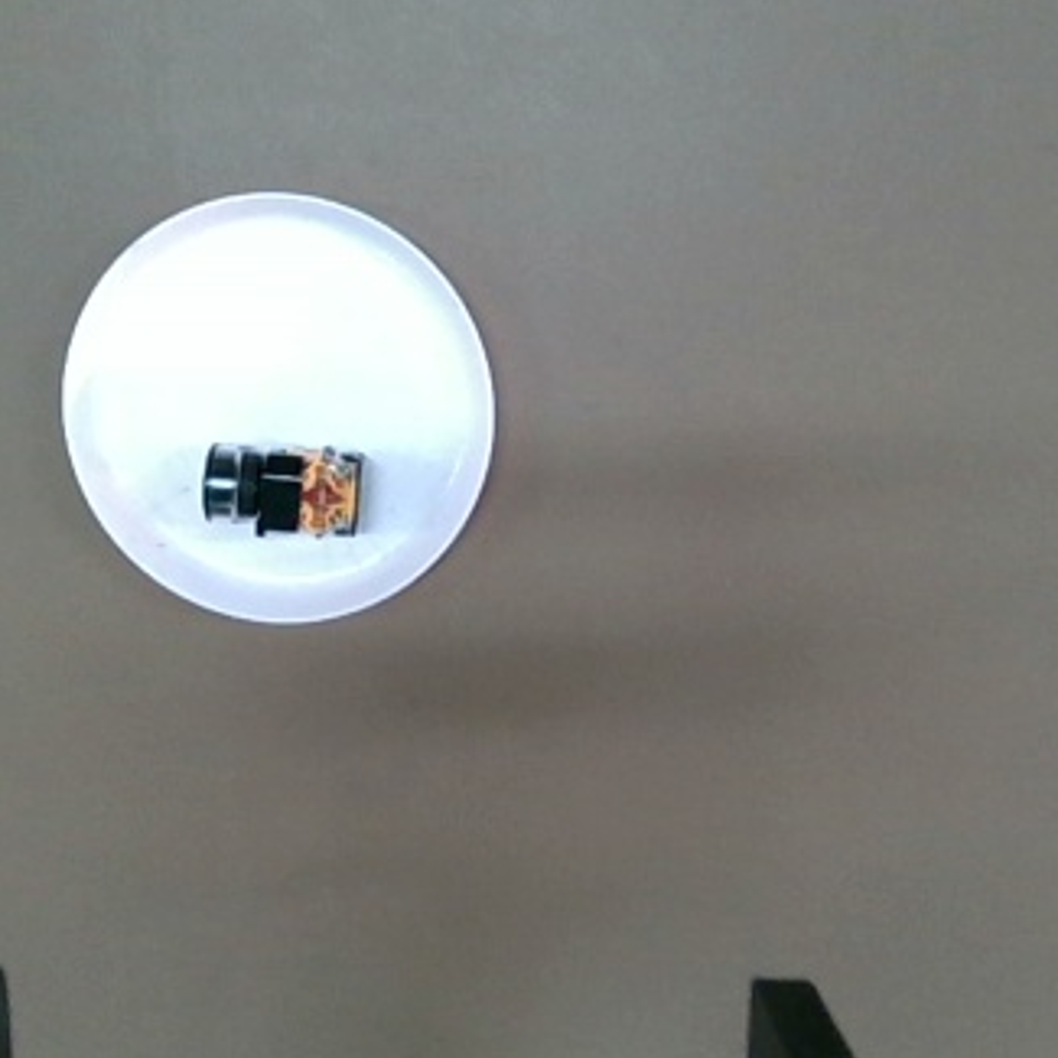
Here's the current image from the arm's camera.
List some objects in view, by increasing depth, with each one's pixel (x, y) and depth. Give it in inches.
- small black-capped bottle: [314, 493], 21.2 in
- white round plate: [265, 317], 21.5 in

